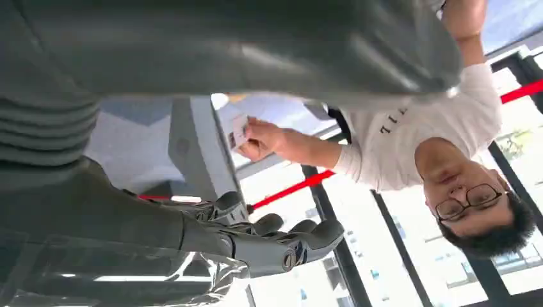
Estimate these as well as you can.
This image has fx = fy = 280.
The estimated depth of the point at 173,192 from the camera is 3.17 metres.
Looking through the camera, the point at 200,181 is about 1.27 metres away.
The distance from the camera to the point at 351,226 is 3.43 metres.
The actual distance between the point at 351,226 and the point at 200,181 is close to 2.64 metres.
